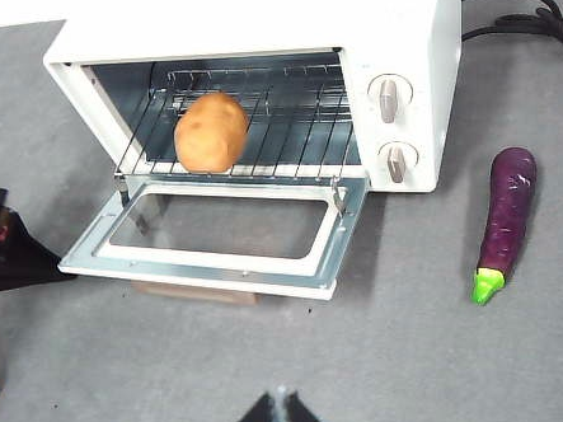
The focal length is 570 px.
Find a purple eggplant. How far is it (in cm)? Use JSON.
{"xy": [505, 215], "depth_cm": 52.9}
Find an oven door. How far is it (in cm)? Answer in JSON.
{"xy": [201, 267], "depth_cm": 56.5}
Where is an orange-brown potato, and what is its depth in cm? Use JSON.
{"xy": [209, 132], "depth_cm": 52.9}
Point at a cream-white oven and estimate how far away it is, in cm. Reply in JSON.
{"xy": [400, 31], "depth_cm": 43.2}
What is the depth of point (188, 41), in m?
0.50
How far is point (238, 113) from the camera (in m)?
0.55
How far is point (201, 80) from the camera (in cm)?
66.6
